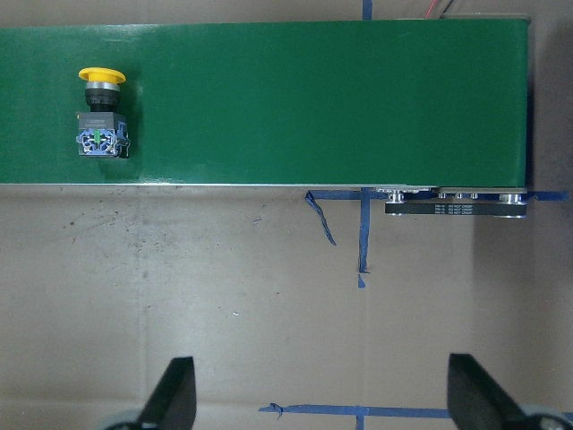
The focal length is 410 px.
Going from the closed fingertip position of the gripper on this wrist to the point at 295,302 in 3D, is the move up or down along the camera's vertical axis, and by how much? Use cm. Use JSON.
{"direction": "down", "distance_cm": 4.1}

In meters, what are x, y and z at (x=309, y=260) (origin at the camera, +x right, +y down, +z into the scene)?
(0.019, 0.053, 0.459)

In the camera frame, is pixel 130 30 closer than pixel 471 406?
No

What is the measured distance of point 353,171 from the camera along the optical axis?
0.38 m

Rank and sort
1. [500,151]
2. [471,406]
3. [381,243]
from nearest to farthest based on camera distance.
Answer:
[471,406]
[500,151]
[381,243]

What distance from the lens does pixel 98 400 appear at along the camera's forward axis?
1.577 ft

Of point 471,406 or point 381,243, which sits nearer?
point 471,406

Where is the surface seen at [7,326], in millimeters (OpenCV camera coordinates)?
(-334, 134, 483)

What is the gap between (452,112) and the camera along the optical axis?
374mm

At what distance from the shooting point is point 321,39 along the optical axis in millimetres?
378

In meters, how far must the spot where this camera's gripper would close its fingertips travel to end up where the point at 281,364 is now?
0.33

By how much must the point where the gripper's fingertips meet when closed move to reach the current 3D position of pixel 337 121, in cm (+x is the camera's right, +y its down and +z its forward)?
(3.2, -14.4, 22.1)

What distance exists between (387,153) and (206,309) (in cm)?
26.2

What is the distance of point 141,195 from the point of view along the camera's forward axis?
467 mm

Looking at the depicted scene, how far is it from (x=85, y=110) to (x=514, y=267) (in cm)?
46.7

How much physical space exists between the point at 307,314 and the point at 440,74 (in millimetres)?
280

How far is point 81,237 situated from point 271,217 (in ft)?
0.72

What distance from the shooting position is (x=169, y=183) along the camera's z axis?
38.9 centimetres

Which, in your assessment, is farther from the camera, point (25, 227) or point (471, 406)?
point (25, 227)

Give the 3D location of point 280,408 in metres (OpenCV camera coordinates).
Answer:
(-0.013, 0.222, 0.468)

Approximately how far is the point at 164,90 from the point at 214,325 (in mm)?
257

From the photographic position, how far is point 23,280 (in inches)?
18.88

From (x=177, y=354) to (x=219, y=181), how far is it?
0.22 metres

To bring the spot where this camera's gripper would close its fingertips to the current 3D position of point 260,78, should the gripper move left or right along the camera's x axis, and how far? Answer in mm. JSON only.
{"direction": "left", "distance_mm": 40}

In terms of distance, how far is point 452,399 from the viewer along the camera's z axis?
0.466ft

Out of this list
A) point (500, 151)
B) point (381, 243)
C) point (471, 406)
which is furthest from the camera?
point (381, 243)

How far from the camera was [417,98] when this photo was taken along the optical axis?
1.232 ft
